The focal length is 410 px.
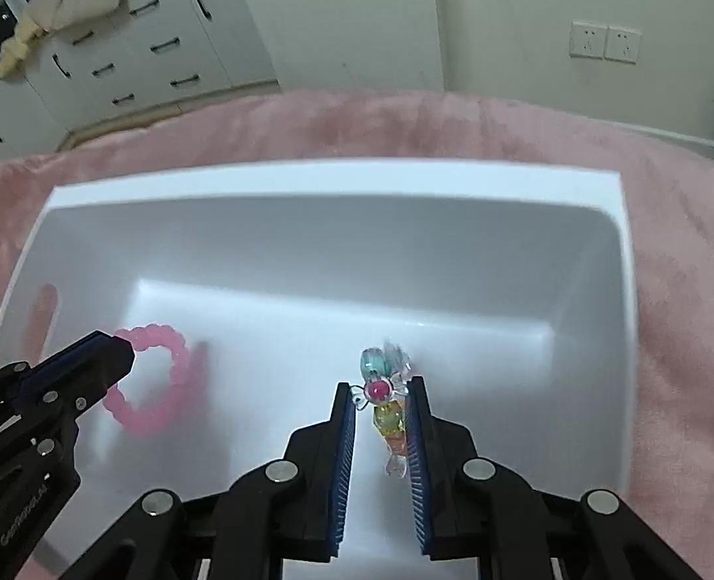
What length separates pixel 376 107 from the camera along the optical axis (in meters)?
0.282

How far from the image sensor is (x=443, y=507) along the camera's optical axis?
0.067 metres

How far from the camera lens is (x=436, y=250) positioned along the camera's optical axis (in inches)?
5.92

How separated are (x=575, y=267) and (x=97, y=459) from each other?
0.300 meters

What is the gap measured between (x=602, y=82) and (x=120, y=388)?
1085 mm

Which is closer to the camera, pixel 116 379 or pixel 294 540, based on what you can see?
pixel 294 540

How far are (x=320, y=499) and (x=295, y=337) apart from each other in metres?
0.155

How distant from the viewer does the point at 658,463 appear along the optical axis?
144mm

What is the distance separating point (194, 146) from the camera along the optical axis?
31.8 cm

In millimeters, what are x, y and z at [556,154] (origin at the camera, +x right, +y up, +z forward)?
(130, 90, 233)

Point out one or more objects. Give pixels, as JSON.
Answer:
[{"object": "pink bead bracelet", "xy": [151, 378]}]

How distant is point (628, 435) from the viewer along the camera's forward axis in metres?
0.079

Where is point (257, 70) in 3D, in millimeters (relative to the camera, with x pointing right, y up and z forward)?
(-339, 723, 1178)

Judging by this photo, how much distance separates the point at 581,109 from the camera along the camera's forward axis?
2.811ft

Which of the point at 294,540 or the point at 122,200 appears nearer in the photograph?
the point at 294,540

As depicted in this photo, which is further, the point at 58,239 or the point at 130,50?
the point at 130,50

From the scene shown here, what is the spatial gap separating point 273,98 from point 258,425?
0.870 ft

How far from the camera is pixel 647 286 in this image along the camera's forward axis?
0.183 metres
